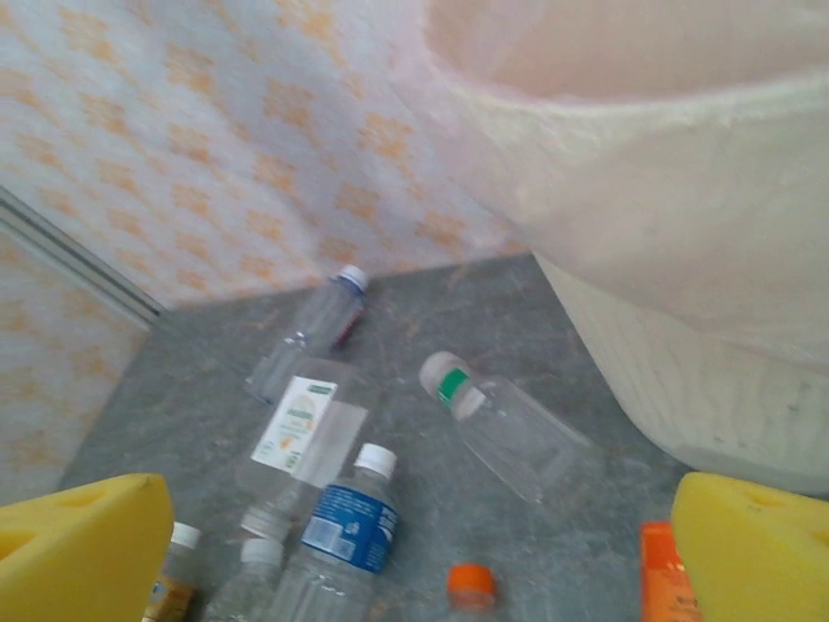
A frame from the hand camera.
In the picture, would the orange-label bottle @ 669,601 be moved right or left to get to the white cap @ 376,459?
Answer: Left.
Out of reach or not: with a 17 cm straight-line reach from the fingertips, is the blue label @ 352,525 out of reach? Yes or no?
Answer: Yes.
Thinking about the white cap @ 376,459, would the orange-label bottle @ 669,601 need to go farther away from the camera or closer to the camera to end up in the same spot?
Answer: Farther.
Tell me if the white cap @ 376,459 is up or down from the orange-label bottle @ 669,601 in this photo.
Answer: Up.
